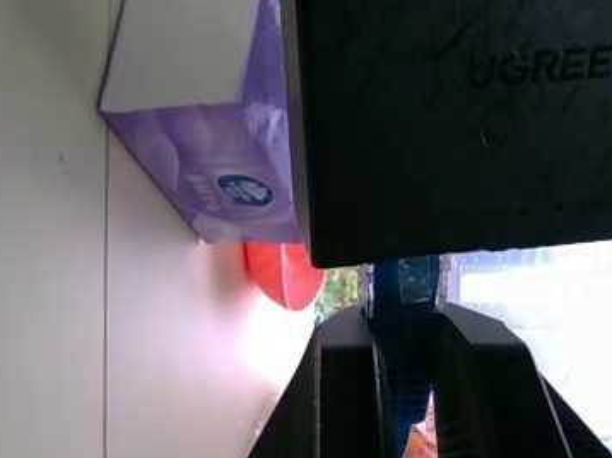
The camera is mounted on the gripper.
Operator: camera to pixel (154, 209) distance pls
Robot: About 32.7 centimeters.
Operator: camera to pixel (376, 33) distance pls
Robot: About 6.8 centimeters.
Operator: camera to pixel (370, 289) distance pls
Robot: About 8.7 centimeters.
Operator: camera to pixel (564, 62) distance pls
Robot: About 7.1 centimeters.
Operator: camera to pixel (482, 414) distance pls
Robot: About 6.8 centimeters.
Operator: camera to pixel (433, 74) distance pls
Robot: About 7.0 centimeters.
